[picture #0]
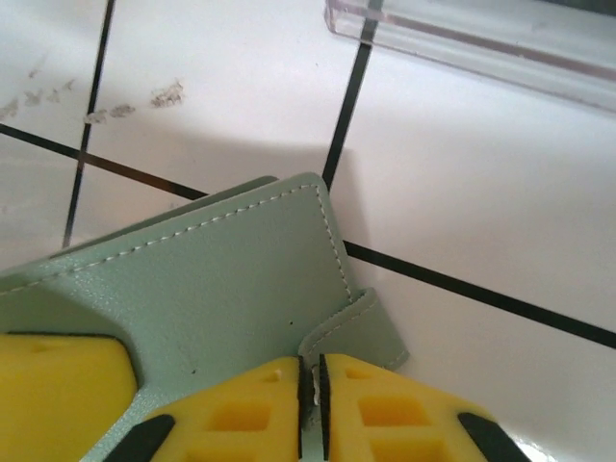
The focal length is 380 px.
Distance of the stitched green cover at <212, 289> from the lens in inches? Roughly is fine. 3 inches
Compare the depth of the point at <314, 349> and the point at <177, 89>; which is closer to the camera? the point at <314, 349>
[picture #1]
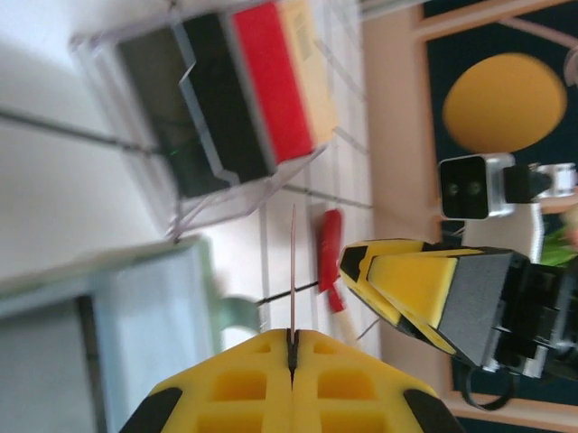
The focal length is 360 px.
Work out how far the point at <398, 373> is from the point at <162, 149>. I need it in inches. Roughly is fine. 7 inches
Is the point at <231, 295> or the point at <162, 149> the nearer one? the point at <162, 149>
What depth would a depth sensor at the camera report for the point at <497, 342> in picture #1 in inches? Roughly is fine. 8 inches
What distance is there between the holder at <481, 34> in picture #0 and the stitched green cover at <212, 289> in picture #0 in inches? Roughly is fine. 4 inches
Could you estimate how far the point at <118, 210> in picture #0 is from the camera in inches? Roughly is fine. 6 inches
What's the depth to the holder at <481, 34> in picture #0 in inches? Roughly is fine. 4 inches
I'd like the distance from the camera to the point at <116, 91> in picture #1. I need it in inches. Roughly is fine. 7 inches
